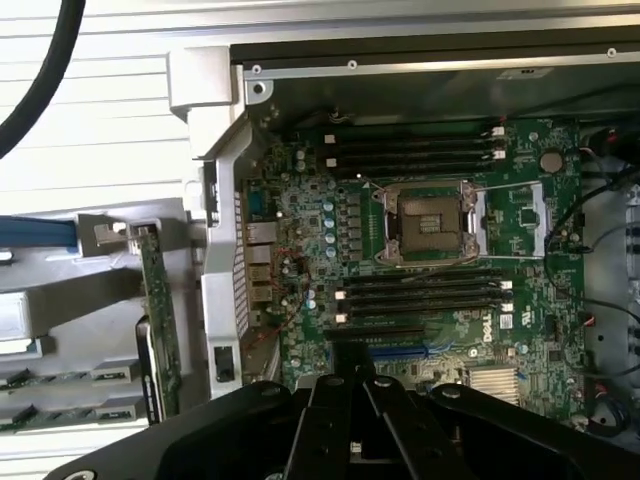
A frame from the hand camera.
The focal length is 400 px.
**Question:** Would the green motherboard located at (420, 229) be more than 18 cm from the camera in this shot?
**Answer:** Yes

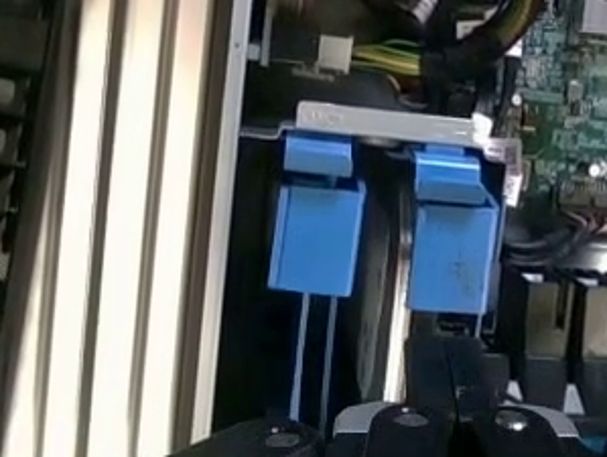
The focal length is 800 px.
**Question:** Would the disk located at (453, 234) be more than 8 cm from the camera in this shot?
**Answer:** Yes

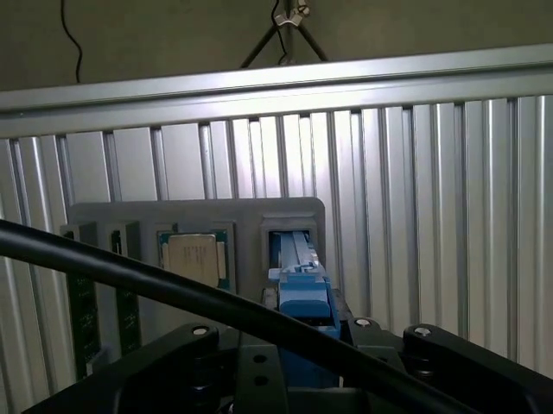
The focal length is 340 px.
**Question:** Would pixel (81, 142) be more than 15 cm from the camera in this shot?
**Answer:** Yes

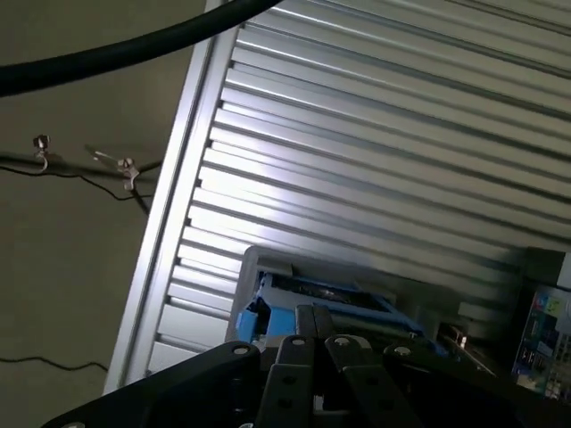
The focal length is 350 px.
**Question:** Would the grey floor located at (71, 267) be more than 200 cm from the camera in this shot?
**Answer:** No

